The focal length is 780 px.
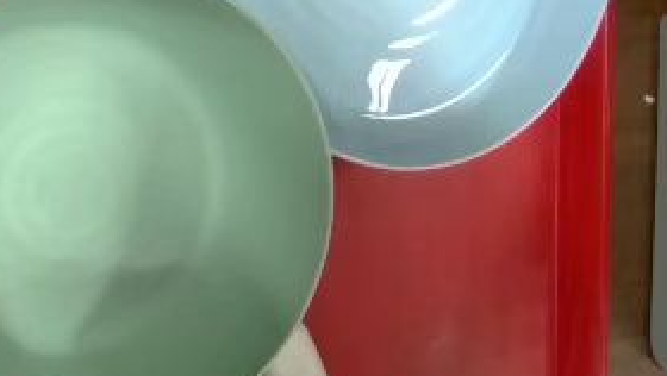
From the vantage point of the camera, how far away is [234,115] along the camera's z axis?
222 millimetres

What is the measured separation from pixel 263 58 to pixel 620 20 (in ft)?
0.65

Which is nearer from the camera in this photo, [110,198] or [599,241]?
[110,198]

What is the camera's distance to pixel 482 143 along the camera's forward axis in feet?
0.91

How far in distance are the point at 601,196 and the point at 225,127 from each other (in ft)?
0.56

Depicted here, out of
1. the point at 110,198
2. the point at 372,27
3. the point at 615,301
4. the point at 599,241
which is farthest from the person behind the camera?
the point at 615,301

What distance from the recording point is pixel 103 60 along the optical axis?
0.699 ft

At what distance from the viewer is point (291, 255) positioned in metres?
0.21

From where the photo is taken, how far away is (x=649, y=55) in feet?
1.15

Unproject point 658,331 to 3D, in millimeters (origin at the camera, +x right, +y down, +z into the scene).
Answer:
(147, 65, 375)

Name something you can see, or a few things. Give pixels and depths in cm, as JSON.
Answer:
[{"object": "pale-green bowl", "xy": [89, 203], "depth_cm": 21.9}]

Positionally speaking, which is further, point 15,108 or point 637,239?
point 637,239

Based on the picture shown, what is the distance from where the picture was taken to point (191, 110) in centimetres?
22.9

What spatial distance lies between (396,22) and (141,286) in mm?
125

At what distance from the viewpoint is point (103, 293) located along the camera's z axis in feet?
0.74

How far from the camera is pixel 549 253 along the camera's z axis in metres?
0.33

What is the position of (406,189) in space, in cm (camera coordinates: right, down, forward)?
(2.5, 0.0, 28.5)

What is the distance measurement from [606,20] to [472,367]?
14.4 cm
